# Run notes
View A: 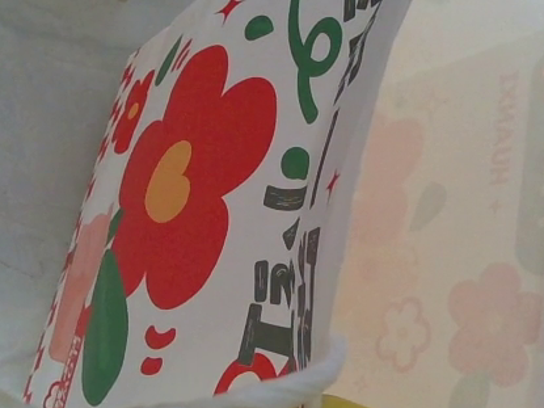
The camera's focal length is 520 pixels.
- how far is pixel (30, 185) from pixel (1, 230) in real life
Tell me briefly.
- They're about 2.9 centimetres apart.
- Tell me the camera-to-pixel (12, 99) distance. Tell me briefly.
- About 30.1 centimetres from the camera.
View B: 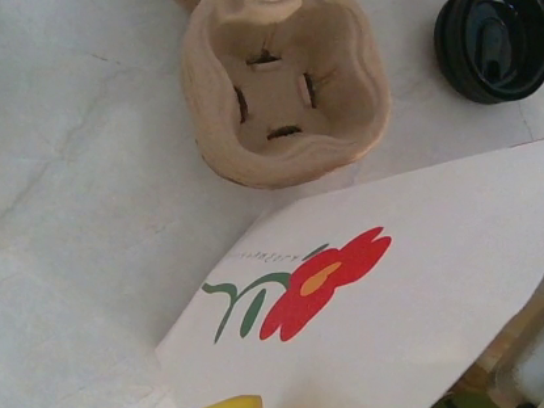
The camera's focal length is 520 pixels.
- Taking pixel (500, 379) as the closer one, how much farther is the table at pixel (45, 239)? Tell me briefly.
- The table at pixel (45, 239) is farther by 16.2 centimetres.
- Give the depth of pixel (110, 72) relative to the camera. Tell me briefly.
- Depth: 33.5 centimetres.
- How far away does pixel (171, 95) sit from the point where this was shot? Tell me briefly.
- Pixel (171, 95) sits about 34.2 centimetres away.
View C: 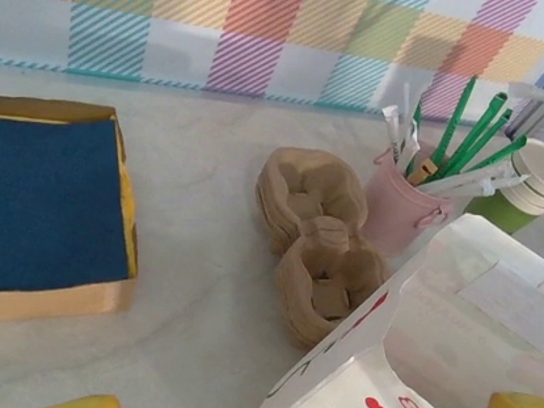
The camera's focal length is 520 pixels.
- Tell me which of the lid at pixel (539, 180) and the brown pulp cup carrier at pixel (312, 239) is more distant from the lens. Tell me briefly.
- The lid.
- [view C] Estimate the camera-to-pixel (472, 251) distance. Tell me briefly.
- Estimated at 29.8 centimetres.
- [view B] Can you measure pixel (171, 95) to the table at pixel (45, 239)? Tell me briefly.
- 11.9 centimetres
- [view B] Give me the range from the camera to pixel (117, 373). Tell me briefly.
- Depth: 30.5 centimetres.
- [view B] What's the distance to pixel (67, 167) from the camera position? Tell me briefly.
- It's 31.9 centimetres away.
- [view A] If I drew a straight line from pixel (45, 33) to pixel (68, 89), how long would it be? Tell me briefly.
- They're about 3.5 centimetres apart.
